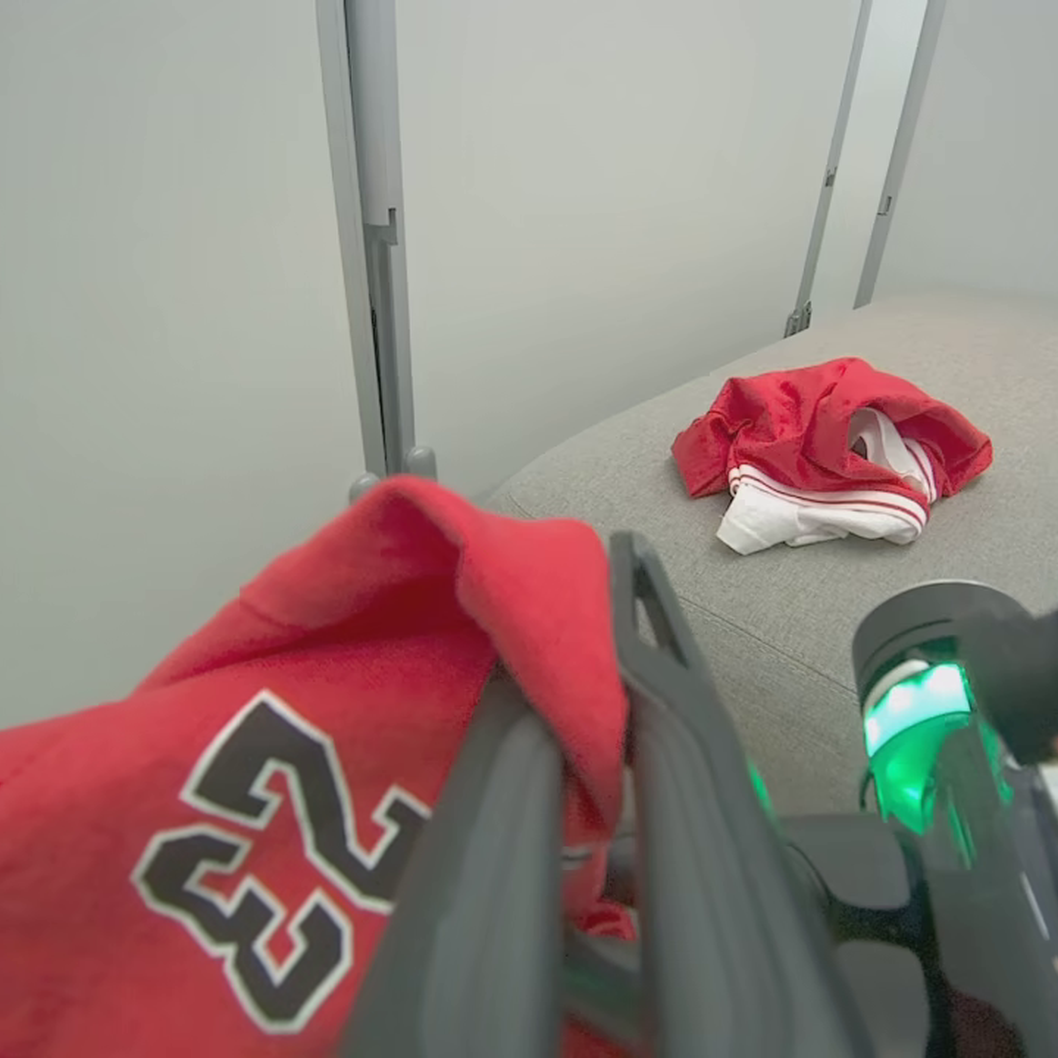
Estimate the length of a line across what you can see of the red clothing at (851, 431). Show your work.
Actual size ≈ 21.6 cm
Opposite edges: (692, 422), (989, 439)
Size in the image = √((989 - 692)² + (439 - 422)²) = 297 px
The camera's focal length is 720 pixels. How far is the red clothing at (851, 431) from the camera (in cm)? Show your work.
Distance from the camera = focal length × actual size / size in the image = 720 × 21.6 / 297 = 52.4 cm
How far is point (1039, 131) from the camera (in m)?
1.19
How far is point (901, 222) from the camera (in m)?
1.43
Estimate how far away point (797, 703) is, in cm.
42.1
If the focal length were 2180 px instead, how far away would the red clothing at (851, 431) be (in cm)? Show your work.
Distance from the camera = focal length × actual size / size in the image = 2180 × 21.6 / 297 = 158.5 cm
